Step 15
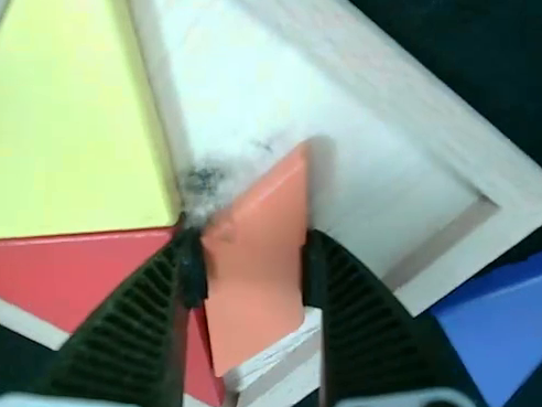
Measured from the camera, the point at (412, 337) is 9.2 cm away.
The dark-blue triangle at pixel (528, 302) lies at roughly 12.3 cm from the camera.
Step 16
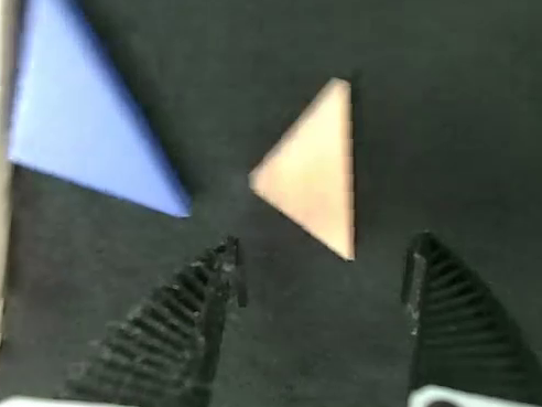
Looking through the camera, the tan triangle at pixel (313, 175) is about 12.7 cm away.
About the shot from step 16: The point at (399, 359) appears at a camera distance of 16.8 cm.
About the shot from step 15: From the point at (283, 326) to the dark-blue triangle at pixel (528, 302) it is 6.1 cm.
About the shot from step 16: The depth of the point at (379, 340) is 16.5 cm.
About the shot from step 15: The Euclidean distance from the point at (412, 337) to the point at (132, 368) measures 5.0 cm.
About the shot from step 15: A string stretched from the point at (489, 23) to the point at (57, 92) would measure 8.8 cm.
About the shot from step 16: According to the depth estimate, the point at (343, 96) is 12.3 cm from the camera.
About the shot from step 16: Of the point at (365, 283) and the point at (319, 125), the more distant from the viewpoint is the point at (365, 283).
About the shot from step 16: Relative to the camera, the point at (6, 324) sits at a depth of 16.6 cm.
